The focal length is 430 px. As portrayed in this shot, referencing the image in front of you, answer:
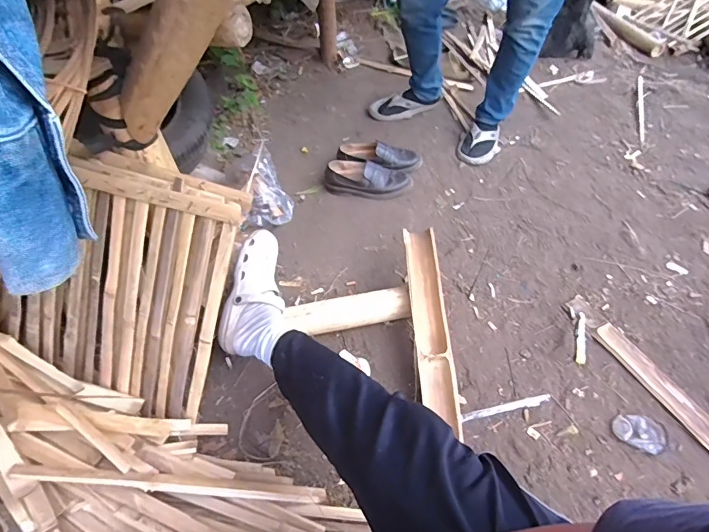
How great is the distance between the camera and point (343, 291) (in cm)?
112.9

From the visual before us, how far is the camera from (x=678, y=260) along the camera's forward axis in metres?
1.24

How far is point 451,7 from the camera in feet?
6.67

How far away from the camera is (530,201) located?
4.469 feet

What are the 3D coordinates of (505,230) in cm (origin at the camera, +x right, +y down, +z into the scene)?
(44.7, -10.4, 128.2)

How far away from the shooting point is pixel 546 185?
4.654 feet

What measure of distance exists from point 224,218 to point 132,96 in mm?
238

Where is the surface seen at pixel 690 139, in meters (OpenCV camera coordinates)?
(1.271, -0.477, 1.634)

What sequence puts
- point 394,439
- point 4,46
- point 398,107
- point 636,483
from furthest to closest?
point 398,107 > point 636,483 > point 394,439 > point 4,46

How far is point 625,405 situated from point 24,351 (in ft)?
4.09

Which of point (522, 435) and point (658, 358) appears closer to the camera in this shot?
point (522, 435)

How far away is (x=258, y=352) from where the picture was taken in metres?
0.86

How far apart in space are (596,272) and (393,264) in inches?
22.07

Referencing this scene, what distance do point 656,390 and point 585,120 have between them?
3.646 ft

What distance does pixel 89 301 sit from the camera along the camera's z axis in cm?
81.7

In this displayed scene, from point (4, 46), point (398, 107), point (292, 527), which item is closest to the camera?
point (4, 46)

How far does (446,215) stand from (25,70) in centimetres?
118.8

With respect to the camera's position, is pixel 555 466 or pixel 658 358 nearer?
pixel 555 466

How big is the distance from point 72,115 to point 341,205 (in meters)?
0.89

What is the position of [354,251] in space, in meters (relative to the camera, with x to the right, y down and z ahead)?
(0.001, -0.041, 1.218)

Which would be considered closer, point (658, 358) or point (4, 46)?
point (4, 46)

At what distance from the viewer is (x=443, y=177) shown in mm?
1419

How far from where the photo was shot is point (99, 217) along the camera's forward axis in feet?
2.56
